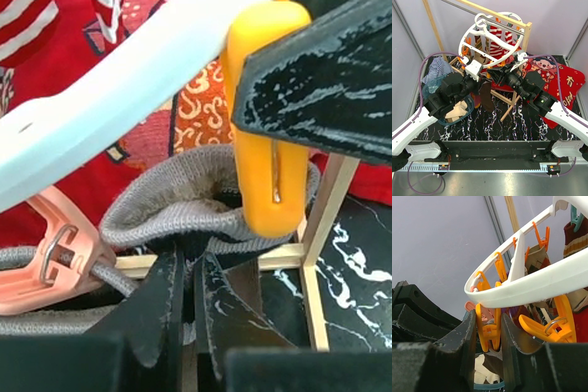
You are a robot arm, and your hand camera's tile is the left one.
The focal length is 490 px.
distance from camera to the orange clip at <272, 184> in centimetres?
10
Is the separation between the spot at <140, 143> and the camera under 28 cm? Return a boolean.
false
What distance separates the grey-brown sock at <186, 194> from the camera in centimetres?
14
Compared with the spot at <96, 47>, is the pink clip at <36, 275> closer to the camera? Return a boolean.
true
